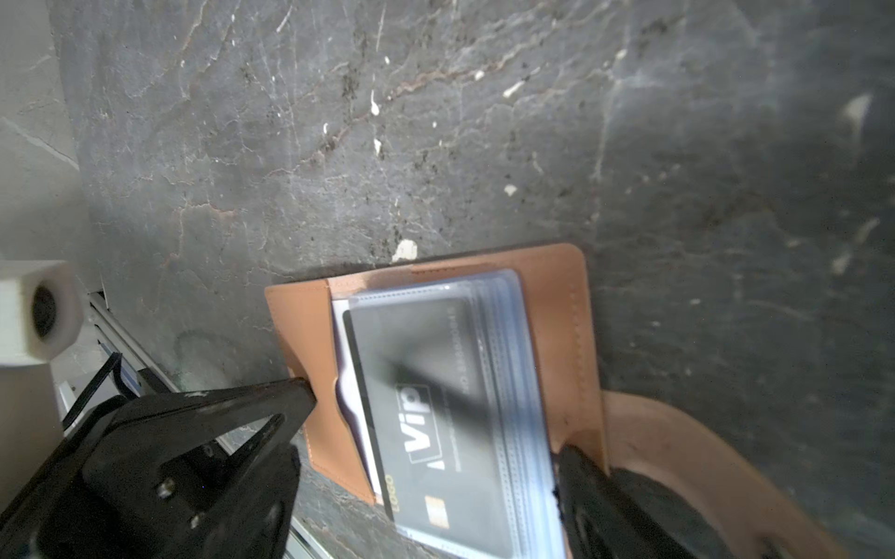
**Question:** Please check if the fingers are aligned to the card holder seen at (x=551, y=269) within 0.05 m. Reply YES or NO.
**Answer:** NO

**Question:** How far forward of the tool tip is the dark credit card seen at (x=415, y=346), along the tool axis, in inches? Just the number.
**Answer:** 0.9

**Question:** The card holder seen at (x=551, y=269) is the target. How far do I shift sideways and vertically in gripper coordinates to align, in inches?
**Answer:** 1.4 right, 1.9 up

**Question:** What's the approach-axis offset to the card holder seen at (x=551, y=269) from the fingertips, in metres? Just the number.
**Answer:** 0.020

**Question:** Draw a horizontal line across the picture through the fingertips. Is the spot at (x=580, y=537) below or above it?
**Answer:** below

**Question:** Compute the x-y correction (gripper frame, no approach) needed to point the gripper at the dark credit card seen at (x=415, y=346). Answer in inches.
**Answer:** 0.1 left, 0.8 up

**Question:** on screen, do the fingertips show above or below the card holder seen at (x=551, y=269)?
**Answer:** below

